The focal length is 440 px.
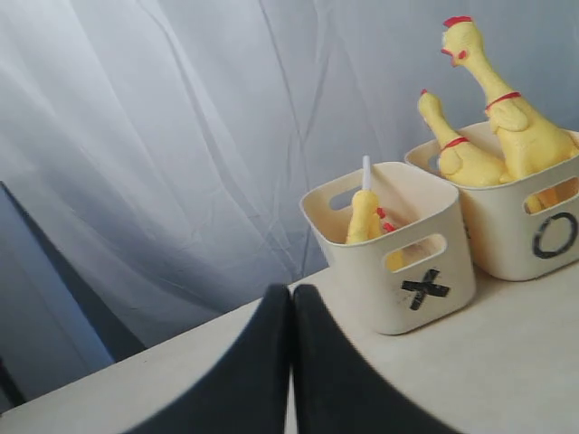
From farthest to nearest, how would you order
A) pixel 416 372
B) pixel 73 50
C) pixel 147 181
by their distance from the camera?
pixel 147 181 → pixel 73 50 → pixel 416 372

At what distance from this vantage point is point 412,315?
1.809 feet

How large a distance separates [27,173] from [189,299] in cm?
41.7

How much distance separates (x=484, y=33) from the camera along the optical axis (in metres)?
0.863

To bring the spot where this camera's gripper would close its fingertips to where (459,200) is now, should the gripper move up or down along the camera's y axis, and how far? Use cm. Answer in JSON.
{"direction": "up", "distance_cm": 2.8}

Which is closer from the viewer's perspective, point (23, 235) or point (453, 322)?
point (453, 322)

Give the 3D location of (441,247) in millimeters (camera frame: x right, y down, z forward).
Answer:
(183, 60, 533)

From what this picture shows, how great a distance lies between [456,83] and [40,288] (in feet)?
3.247

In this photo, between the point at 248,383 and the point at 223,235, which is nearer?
the point at 248,383

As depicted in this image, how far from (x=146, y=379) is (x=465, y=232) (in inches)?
19.90

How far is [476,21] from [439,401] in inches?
27.50

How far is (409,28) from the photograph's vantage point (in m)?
0.831

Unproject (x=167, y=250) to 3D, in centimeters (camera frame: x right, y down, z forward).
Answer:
(-24.7, 11.1, 91.2)

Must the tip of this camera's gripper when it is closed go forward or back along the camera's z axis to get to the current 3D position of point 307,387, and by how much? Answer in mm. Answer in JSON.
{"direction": "back", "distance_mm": 47}

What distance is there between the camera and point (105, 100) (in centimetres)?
77.7

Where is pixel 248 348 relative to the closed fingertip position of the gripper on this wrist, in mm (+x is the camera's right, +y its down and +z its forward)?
(-9, -4, -36)

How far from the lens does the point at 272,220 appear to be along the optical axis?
897mm

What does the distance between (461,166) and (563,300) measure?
0.211 m

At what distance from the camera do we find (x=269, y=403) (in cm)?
6.5

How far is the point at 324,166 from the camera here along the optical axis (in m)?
0.877

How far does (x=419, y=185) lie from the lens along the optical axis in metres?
0.660

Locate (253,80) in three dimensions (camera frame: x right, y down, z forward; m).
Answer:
(-0.063, -0.208, 0.802)

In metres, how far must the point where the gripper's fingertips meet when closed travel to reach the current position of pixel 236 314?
0.653

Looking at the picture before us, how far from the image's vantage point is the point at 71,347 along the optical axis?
1.065 m

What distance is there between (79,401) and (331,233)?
1.521ft

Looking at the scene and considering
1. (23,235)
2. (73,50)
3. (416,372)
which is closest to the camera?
(416,372)
